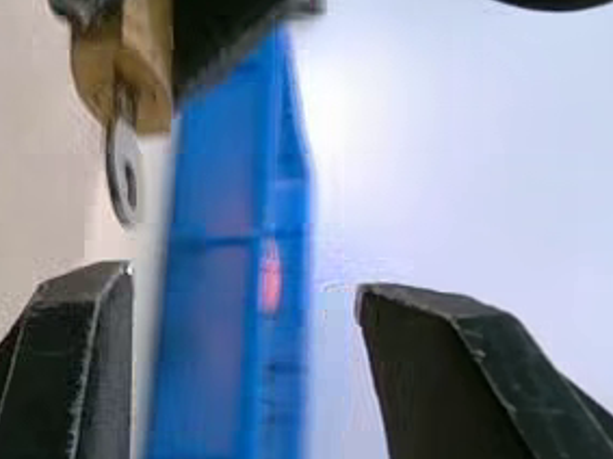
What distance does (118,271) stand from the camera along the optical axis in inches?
4.17

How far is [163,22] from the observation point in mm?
116

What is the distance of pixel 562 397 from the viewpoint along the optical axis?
7.4 cm

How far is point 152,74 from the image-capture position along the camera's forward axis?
10.8 cm

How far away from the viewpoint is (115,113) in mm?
109

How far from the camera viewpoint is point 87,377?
6.9 cm

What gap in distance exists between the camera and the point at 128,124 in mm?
113

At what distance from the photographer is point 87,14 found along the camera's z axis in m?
0.094
